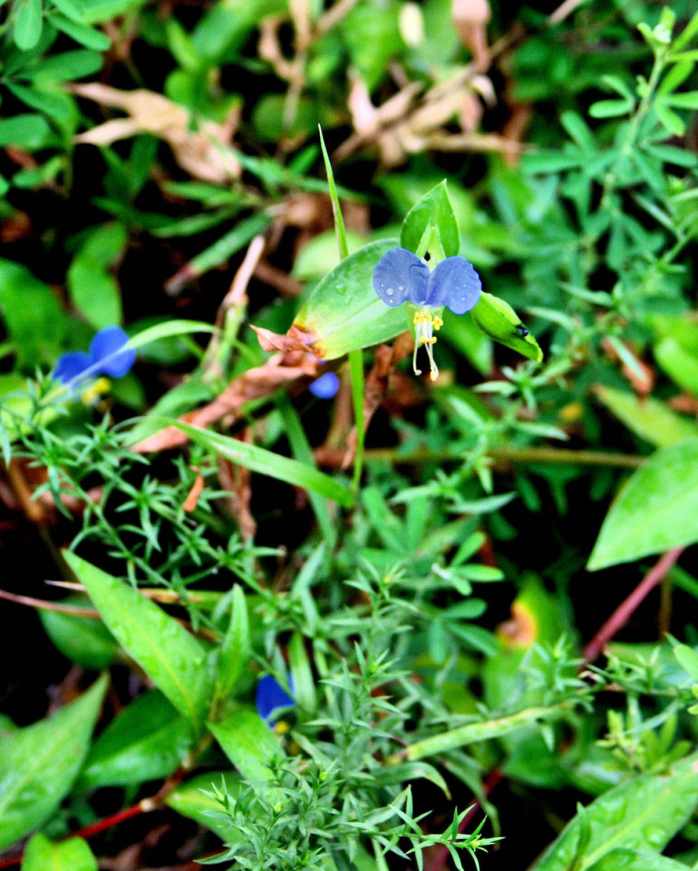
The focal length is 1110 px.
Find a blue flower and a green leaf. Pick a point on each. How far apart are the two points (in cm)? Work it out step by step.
Blue flower: at (426, 292), depth ~ 19.6 cm
Green leaf: at (269, 463), depth ~ 22.9 cm
Offset across the image ~ 4.3 cm
Depth offset = 22.9 - 19.6 = 3.3 cm
Total distance = sqrt(offset across the image**2 + depth offset**2) = sqrt(4.3**2 + 3.3**2) = 5.4 cm
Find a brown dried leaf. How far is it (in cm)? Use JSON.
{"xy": [165, 129], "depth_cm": 31.0}
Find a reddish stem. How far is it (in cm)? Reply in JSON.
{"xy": [630, 604], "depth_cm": 28.2}
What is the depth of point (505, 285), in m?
0.310
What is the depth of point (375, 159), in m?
0.333
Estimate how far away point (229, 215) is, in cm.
31.4
